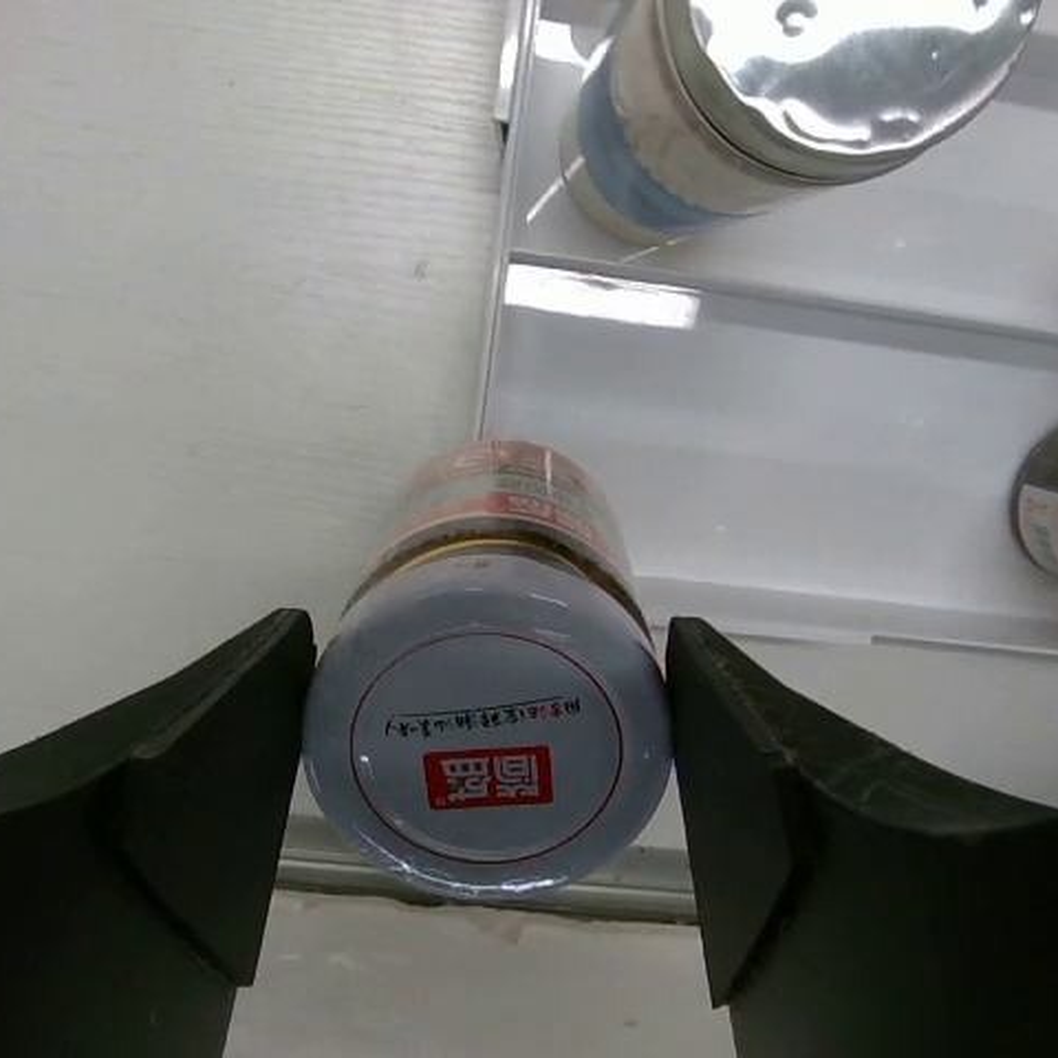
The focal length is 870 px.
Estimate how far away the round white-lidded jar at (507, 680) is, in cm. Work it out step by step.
Physical size ≈ 5.7 cm
Endpoints: (354, 604), (670, 762)
Size in pixels = sqrt((670 - 354)^2 + (762 - 604)^2) = 353 px
Depth = focal length * physical size / size in pixels = 870 * 5.7 / 353 = 14.0 cm
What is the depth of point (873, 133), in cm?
13.4
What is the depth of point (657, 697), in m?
0.14
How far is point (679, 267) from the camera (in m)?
0.28
